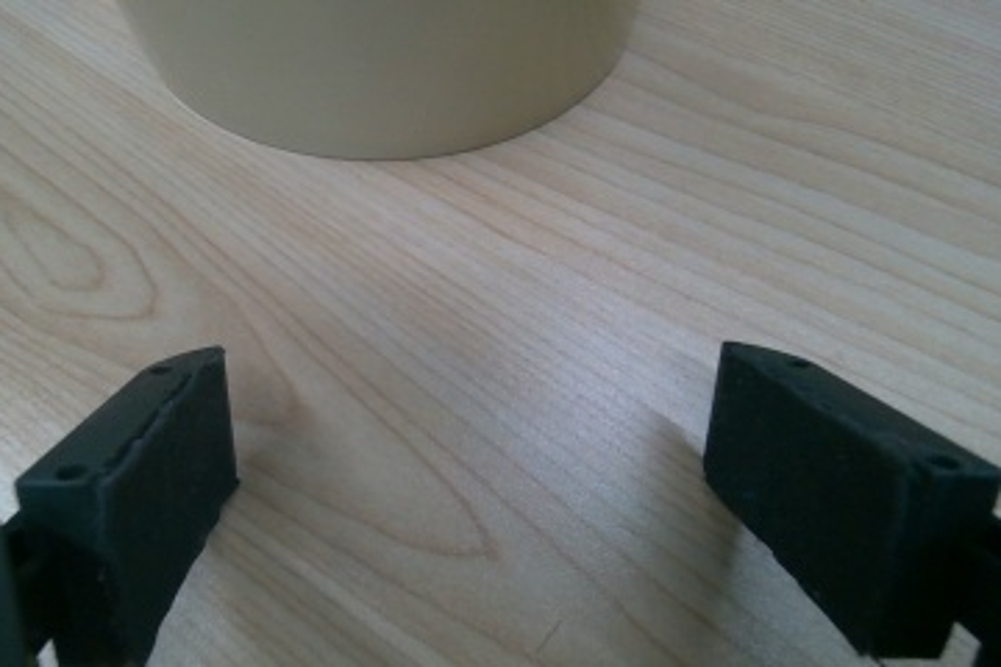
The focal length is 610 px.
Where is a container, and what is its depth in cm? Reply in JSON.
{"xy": [387, 70], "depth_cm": 11.5}
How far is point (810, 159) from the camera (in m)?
0.136
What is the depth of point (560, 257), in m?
0.123
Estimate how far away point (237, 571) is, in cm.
9.3
